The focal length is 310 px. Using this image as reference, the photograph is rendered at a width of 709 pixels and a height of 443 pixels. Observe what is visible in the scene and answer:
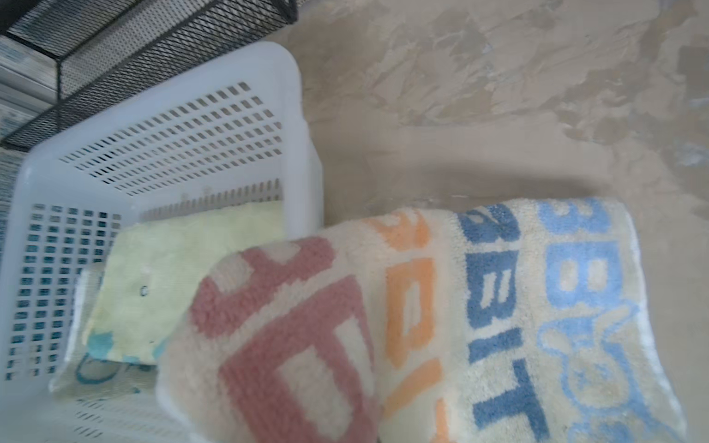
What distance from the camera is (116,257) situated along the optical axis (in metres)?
0.32

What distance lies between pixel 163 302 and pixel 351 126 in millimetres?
233

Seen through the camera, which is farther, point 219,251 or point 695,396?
point 219,251

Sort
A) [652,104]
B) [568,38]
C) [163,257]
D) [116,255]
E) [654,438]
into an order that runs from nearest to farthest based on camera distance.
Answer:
[654,438] < [652,104] < [568,38] < [163,257] < [116,255]

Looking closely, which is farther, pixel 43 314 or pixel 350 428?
pixel 43 314

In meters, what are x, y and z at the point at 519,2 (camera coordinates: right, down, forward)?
(0.128, -0.159, 0.244)

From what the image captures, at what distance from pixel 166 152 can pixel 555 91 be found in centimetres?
33.0

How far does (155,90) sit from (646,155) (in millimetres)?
343

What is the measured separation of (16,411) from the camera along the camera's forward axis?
27.5cm

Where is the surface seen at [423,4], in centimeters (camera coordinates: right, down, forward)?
(6.1, -18.0, 27.7)

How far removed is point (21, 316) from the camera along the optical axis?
29.5 centimetres

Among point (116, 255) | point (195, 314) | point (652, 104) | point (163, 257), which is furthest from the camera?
point (116, 255)

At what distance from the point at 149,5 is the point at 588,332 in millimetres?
465

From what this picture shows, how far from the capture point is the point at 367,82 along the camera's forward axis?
0.29 metres

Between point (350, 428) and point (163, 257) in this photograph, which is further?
point (163, 257)

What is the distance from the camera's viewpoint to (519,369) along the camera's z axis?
16.4 centimetres

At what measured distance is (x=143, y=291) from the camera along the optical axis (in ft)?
0.98

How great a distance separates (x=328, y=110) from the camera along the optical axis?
0.30m

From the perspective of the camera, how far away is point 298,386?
7.2cm

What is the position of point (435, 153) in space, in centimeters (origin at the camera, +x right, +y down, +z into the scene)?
(6.4, -5.1, 25.1)

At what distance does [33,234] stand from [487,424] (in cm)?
43.3

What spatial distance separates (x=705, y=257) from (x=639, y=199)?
4.2 centimetres

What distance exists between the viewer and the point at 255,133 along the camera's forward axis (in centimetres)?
26.5
